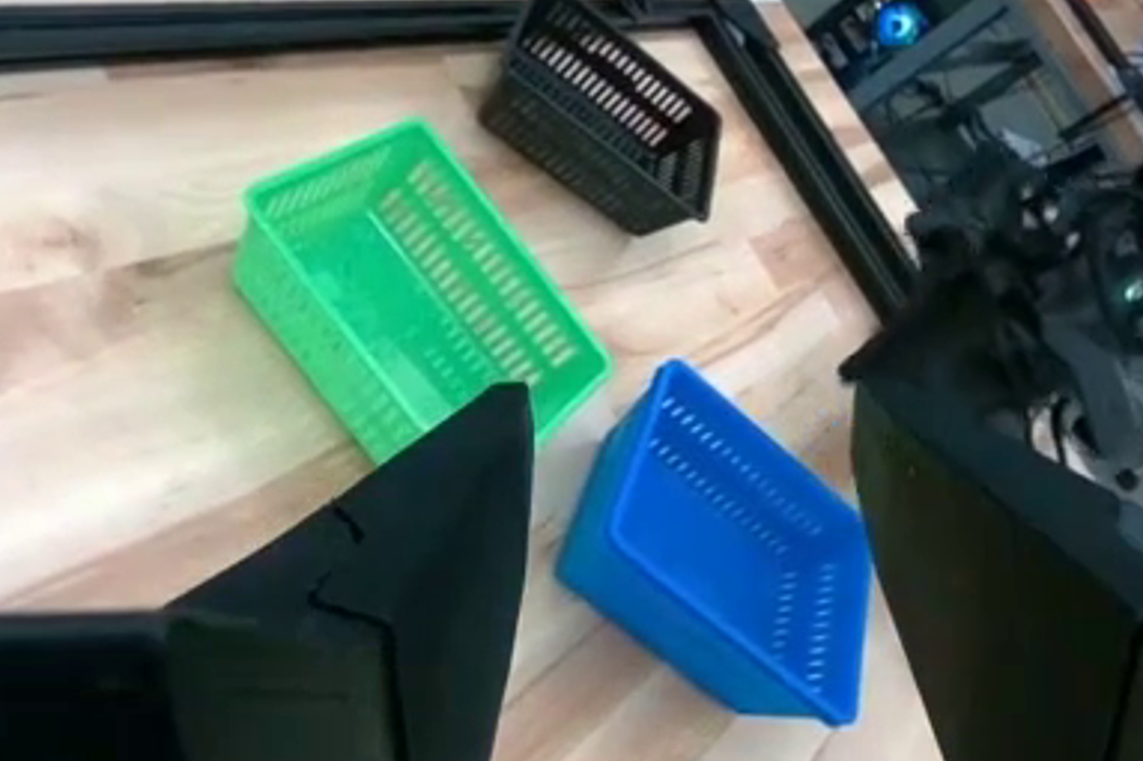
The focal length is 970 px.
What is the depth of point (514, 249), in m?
0.464
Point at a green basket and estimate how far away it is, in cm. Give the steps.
Position in the image: (404, 296)
Edge pixels: (313, 380), (508, 227)
Size in pixels = √((508 − 313)² + (380 − 227)²) = 248 px
Actual size ≈ 11.7 cm
Distance = focal length × actual size ÷ size in pixels = 970 × 11.7 ÷ 248 = 45.8 cm
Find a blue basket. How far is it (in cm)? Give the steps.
Position in the image: (717, 559)
Edge pixels: (667, 662), (810, 475)
Size in pixels = √((810 − 667)² + (662 − 475)²) = 235 px
Actual size ≈ 12.2 cm
Distance = focal length × actual size ÷ size in pixels = 970 × 12.2 ÷ 235 = 50.4 cm
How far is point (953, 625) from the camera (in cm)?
8.2
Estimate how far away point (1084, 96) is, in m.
1.923
